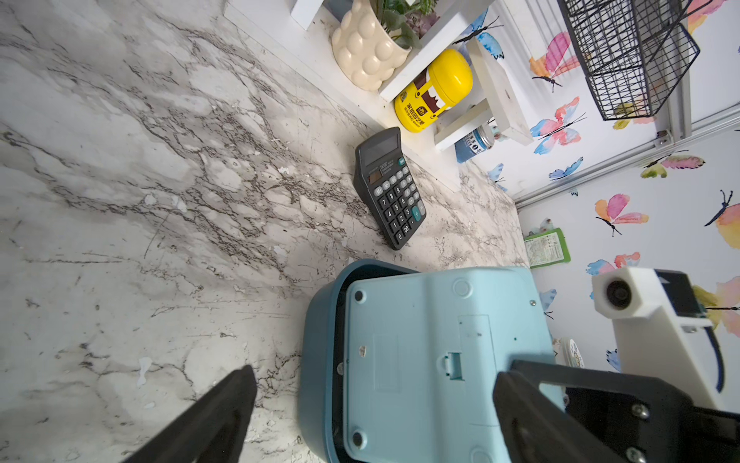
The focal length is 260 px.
Input: The black calculator seen at (x=384, y=182) sideways from the fingers: how far? I need it in centimeters.
Output: right 1.5 centimeters
Input: What's the approach-axis offset to the black calculator seen at (x=384, y=182) from the fingertips? I need it in centimeters.
Output: 29.0 centimeters
